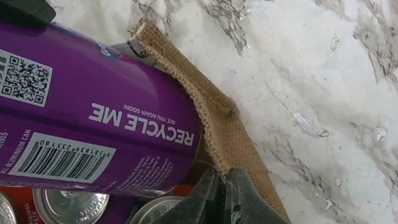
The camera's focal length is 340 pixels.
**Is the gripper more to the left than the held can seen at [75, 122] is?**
No.

